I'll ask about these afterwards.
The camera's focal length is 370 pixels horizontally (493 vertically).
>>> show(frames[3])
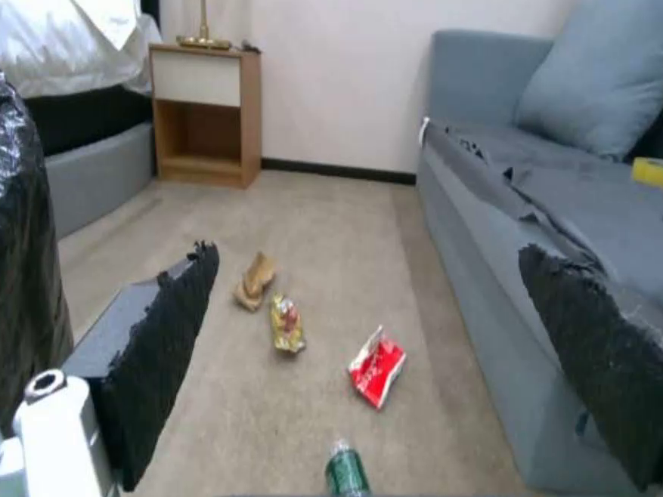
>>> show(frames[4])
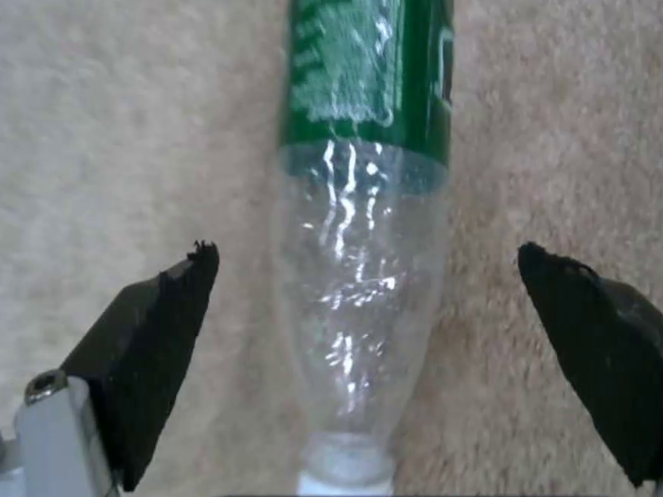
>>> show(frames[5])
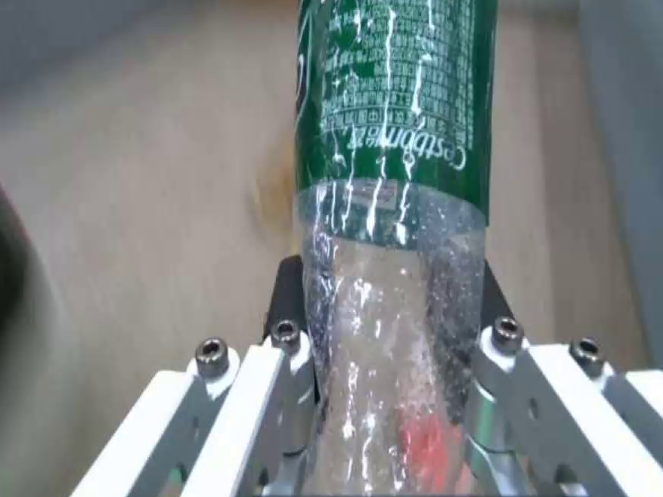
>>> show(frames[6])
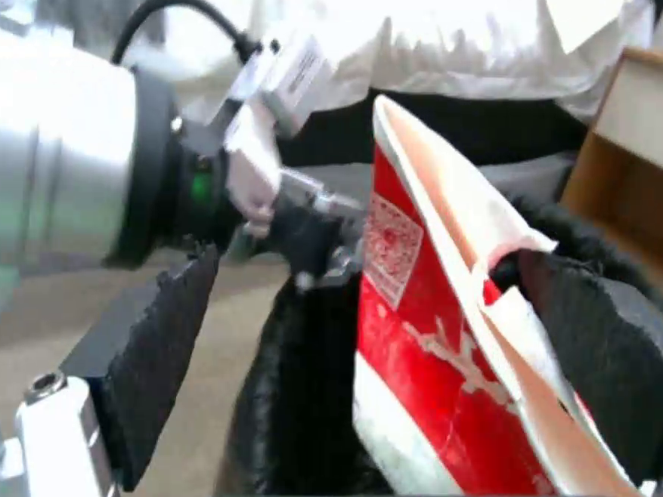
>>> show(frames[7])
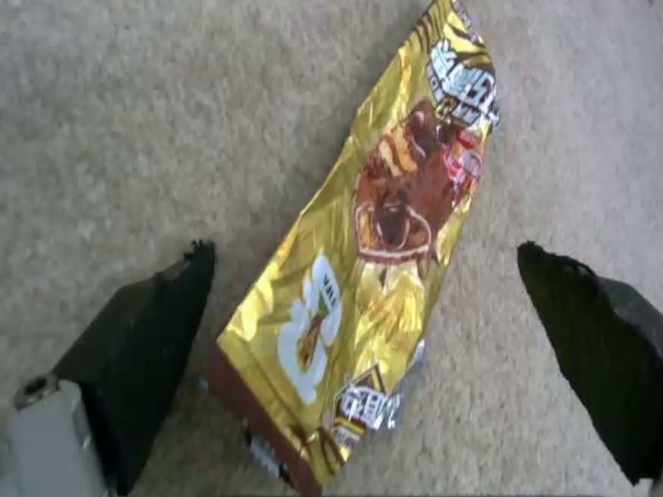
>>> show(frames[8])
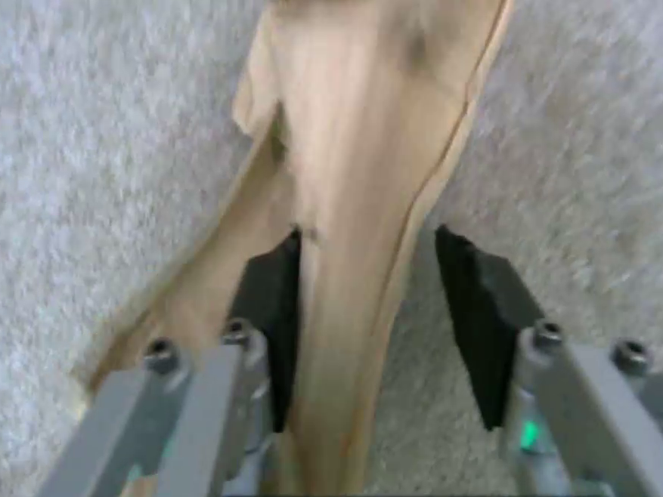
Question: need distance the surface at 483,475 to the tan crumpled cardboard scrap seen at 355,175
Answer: 9 cm.

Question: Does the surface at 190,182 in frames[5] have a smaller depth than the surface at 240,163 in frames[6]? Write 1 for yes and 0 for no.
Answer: 0

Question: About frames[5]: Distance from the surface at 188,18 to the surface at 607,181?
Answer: 119 cm.

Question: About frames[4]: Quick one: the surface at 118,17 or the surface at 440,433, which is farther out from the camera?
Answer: The surface at 118,17.

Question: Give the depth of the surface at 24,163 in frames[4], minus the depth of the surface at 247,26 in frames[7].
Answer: 4 cm.

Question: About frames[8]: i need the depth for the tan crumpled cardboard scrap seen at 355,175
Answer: 12 cm.

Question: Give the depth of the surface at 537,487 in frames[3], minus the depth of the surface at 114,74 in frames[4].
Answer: 41 cm.

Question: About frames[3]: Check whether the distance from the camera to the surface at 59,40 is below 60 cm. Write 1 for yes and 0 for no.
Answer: 0

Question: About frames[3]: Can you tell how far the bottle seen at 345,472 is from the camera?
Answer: 52 cm.

